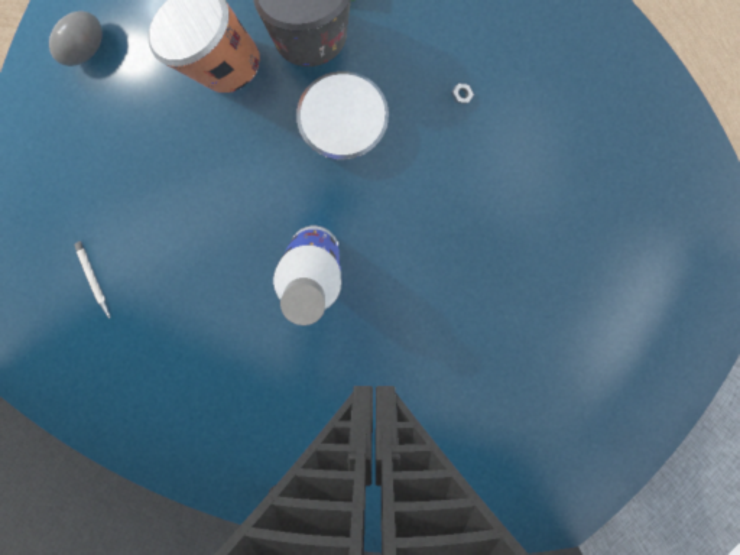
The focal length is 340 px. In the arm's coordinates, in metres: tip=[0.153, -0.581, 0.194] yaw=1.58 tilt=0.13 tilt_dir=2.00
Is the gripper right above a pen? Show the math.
Pen: at (90, 276)
Spot straight below the gripper: (345, 231)
Error right in the image: about -0.325 m
Error up in the image: about -0.036 m
Image right, in the arm's axes = (cos(yaw), sin(yaw)) = (cos(1.58), sin(1.58)) = (-0.009, 1.000)
Image up, in the arm's axes = (-sin(yaw), cos(yaw)) = (-1.000, -0.009)
Move = error right * image right + error up * image up = -0.325 * (-0.009, 1.000) + (-0.036) * (-1.000, -0.009) = (0.039, -0.325) m
Target = tip + move = (0.153, -0.581) + (0.039, -0.325) = (0.192, -0.906) m
Length of the move = sqrt(0.039^2 + (-0.325)^2) = 0.327 m
Lined up (within 0.02 m)? 0.327 >= 0.02, so no
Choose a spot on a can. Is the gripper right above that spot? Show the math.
Can: at (343, 114)
Spot straight below the gripper: (345, 231)
Error right in the image: about -0.002 m
Error up in the image: about 0.117 m
Image right, in the arm's axes = (cos(yaw), sin(yaw)) = (cos(1.58), sin(1.58)) = (-0.009, 1.000)
Image up, in the arm's axes = (-sin(yaw), cos(yaw)) = (-1.000, -0.009)
Move = error right * image right + error up * image up = -0.002 * (-0.009, 1.000) + 0.117 * (-1.000, -0.009) = (-0.117, -0.003) m
Target = tip + move = (0.153, -0.581) + (-0.117, -0.003) = (0.036, -0.584) m
Length of the move = sqrt((-0.117)^2 + (-0.003)^2) = 0.117 m
Lined up (within 0.02 m)? 0.117 >= 0.02, so no
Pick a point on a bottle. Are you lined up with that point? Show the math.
Bottle: at (308, 272)
Spot straight below the gripper: (345, 231)
Error right in the image: about -0.030 m
Error up in the image: about -0.004 m
Image right, in the arm's axes = (cos(yaw), sin(yaw)) = (cos(1.58), sin(1.58)) = (-0.009, 1.000)
Image up, in the arm's axes = (-sin(yaw), cos(yaw)) = (-1.000, -0.009)
Move = error right * image right + error up * image up = -0.030 * (-0.009, 1.000) + (-0.004) * (-1.000, -0.009) = (0.004, -0.030) m
Target = tip + move = (0.153, -0.581) + (0.004, -0.030) = (0.157, -0.611) m
Length of the move = sqrt(0.004^2 + (-0.030)^2) = 0.030 m
Lined up (within 0.02 m)? 0.030 >= 0.02, so no
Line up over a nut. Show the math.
Nut: at (466, 90)
Spot straight below the gripper: (345, 231)
Error right in the image: about 0.126 m
Error up in the image: about 0.155 m
Image right, in the arm's axes = (cos(yaw), sin(yaw)) = (cos(1.58), sin(1.58)) = (-0.009, 1.000)
Image up, in the arm's axes = (-sin(yaw), cos(yaw)) = (-1.000, -0.009)
Move = error right * image right + error up * image up = 0.126 * (-0.009, 1.000) + 0.155 * (-1.000, -0.009) = (-0.156, 0.125) m
Target = tip + move = (0.153, -0.581) + (-0.156, 0.125) = (-0.003, -0.456) m
Length of the move = sqrt((-0.156)^2 + 0.125^2) = 0.200 m
Already lined up (within 0.02 m)? 0.200 >= 0.02, so no
